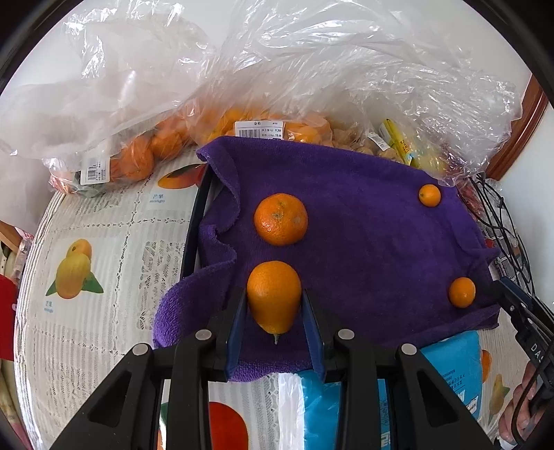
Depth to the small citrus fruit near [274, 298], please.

Around 10.4 cm.

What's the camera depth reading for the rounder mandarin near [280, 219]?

Somewhere near 15.6 cm.

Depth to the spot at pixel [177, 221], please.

Estimated at 18.1 cm.

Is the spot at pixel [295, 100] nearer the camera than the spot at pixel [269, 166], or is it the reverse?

That would be the spot at pixel [295, 100].

